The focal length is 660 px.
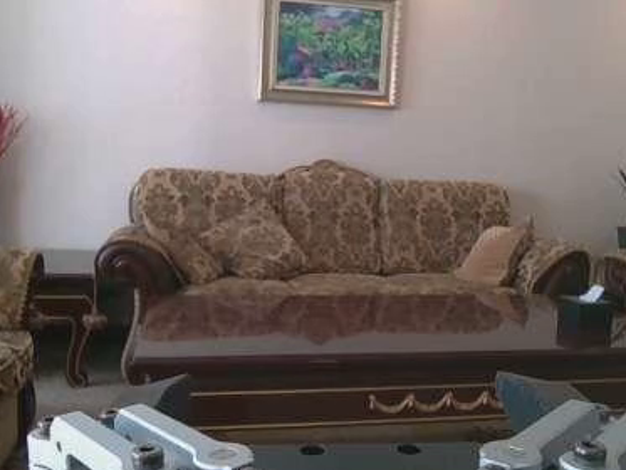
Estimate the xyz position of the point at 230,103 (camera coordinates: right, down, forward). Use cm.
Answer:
(-45.1, -72.1, 362.1)

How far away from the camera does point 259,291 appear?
107.97 inches

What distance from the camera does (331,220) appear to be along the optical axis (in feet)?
11.38

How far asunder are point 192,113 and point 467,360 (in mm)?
2336

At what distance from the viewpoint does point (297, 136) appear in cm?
371.5

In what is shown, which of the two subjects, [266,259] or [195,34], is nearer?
[266,259]

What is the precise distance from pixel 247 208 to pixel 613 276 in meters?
1.75

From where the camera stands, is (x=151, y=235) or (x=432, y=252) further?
(x=432, y=252)

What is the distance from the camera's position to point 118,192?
139.67 inches

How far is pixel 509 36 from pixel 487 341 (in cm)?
259.3

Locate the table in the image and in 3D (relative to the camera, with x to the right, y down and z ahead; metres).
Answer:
[410,349], at (0.257, 0.304, 1.753)

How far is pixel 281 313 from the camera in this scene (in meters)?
2.17

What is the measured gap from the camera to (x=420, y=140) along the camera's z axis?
385.6 centimetres

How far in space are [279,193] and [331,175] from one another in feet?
1.01

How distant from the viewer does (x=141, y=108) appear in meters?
3.53

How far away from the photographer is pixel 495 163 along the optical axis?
395.9 centimetres

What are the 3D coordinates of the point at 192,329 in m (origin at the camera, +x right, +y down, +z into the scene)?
(-0.346, 0.271, 1.890)

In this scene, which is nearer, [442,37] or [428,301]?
[428,301]
